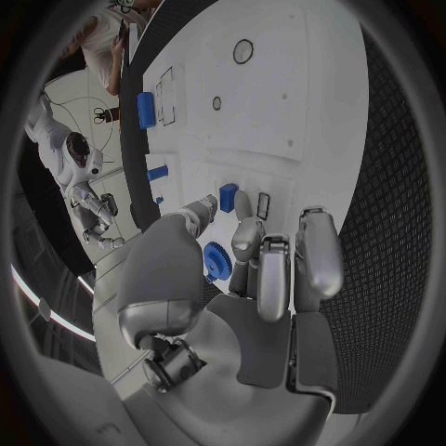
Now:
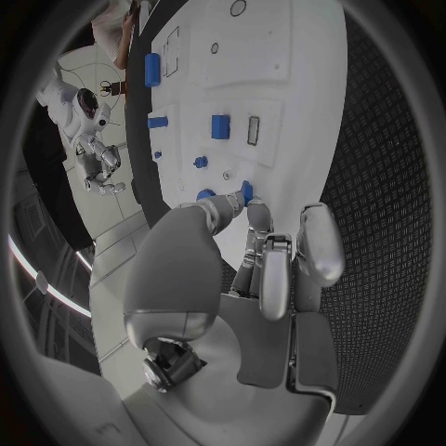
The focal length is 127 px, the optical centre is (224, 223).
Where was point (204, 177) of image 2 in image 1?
[211, 233]
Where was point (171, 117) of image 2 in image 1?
[171, 167]
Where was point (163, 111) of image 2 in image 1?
[162, 159]
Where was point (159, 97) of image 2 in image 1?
[156, 140]
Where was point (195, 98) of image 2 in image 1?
[197, 152]
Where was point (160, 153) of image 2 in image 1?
[161, 199]
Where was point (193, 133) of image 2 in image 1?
[197, 188]
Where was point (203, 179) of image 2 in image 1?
[210, 234]
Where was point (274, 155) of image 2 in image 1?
[284, 231]
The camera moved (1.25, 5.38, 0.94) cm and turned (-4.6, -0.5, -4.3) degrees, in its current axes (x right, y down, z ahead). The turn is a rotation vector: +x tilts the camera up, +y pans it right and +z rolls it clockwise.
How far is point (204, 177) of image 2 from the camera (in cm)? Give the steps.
Match in image 1: (211, 233)
Lens distortion: too large to triangulate
Depth by eye ≈ 20.2 cm
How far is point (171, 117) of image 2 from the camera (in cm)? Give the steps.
Match in image 1: (171, 167)
Lens distortion: too large to triangulate
Depth by eye ≈ 18.8 cm
